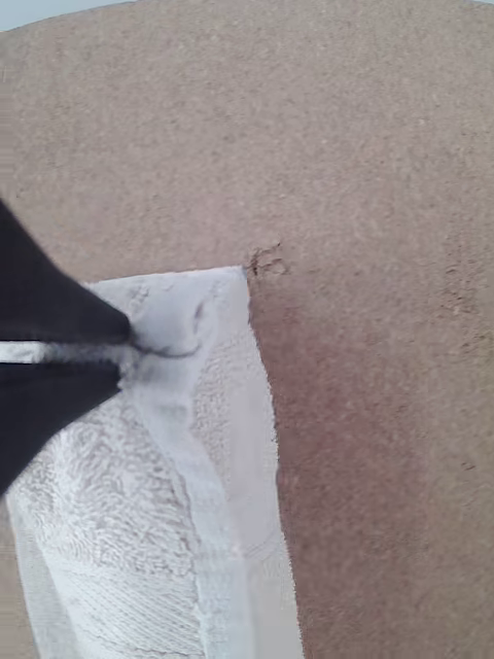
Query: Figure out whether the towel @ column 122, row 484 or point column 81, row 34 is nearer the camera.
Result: towel @ column 122, row 484
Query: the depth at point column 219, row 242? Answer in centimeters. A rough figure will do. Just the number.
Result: 19
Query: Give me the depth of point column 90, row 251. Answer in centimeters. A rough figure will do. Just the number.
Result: 20
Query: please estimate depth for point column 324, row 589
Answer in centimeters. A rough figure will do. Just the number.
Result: 20
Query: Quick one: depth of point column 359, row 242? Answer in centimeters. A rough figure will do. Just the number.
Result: 19
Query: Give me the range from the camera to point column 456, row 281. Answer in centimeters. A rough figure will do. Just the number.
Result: 18
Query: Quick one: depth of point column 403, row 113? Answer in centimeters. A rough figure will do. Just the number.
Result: 18
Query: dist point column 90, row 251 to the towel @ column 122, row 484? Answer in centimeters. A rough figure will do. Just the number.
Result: 10
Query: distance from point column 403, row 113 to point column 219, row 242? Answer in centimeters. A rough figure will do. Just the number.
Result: 8
